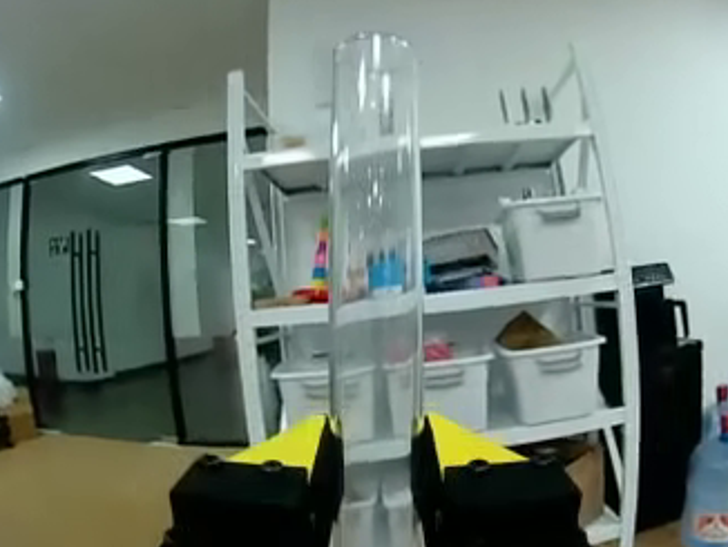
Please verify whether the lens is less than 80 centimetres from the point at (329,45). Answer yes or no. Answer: no
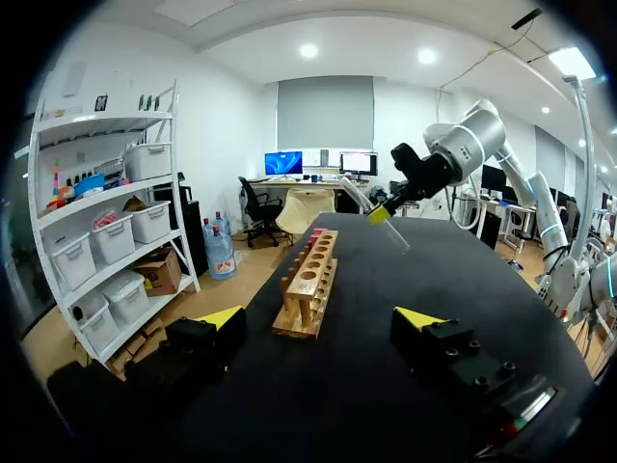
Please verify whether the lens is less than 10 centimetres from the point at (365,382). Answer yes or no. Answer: no
